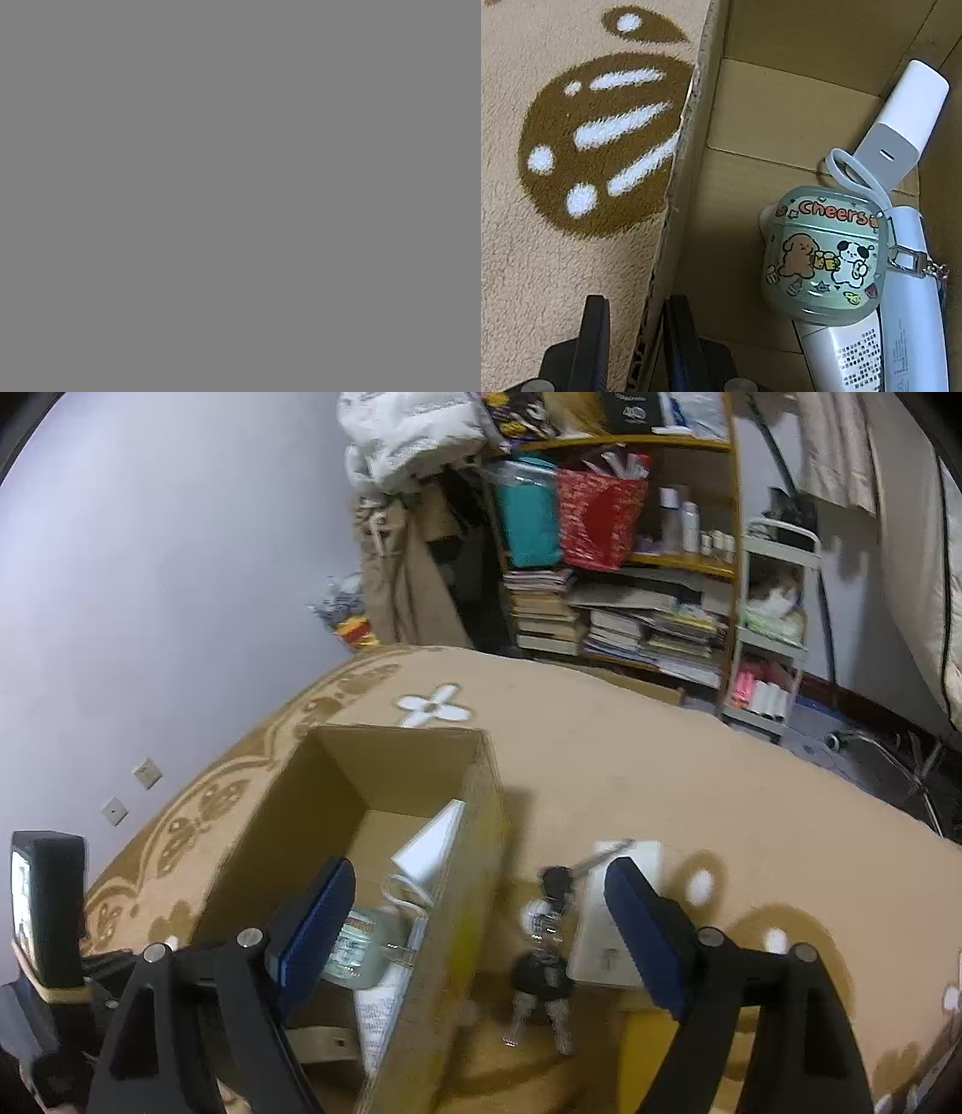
Operator: How far back from the lens is pixel (878, 262), in m? Leave out the unit.
Robot: 0.164
Operator: Which of pixel (784, 67) and pixel (798, 381) is at the greater distance from the camera?
Robot: pixel (784, 67)
Operator: I need to know: is pixel (642, 61) nearer the camera than pixel (569, 237) is?
Robot: no
Operator: Let me check the distance from pixel (878, 262) to pixel (642, 61). Report lengths in m. Leave out the unit.
Robot: 0.181
Operator: how far away is pixel (832, 31) from the camera in this shot
Report lengths in m. Leave out the unit.
Robot: 0.221
